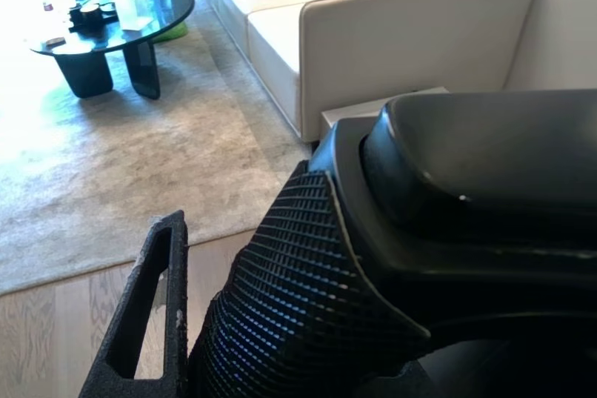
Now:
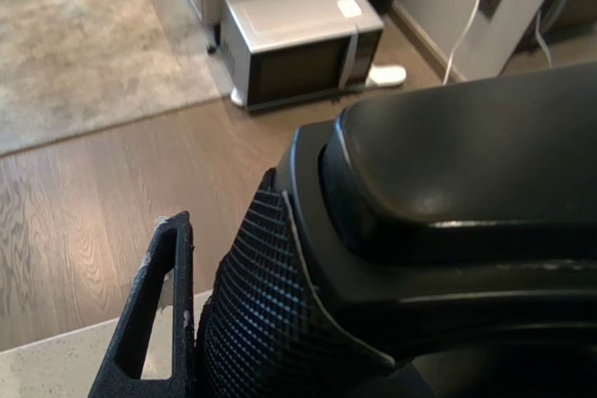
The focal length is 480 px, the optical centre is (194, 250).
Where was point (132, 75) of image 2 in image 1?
[232, 191]
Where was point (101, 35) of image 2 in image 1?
[202, 157]
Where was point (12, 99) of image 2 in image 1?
[120, 215]
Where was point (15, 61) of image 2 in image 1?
[124, 182]
